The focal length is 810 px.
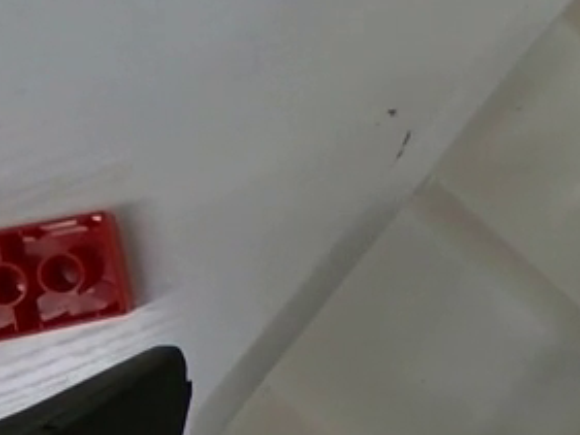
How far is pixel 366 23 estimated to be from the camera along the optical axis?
0.28 meters

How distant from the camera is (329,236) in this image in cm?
27.5

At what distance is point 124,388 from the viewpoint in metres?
0.13

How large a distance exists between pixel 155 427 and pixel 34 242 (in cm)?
13.2

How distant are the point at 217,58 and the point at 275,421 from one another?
12.0 cm

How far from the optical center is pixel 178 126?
27.6cm

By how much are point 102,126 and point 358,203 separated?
0.09 metres

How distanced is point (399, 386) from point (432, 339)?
2.0cm

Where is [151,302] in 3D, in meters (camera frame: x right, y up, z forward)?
(-0.043, -0.028, 0.273)

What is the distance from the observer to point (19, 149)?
27.4 centimetres

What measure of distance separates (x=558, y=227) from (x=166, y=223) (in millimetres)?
134

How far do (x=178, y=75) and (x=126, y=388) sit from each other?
0.540 feet

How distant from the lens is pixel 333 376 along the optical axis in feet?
0.89

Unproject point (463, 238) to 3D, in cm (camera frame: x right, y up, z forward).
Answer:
(6.0, -0.7, 27.6)

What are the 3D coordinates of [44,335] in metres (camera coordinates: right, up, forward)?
(-0.076, -0.037, 0.271)

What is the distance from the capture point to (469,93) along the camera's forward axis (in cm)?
18.6

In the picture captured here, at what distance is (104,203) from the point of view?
0.27 m

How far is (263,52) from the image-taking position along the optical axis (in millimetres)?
278
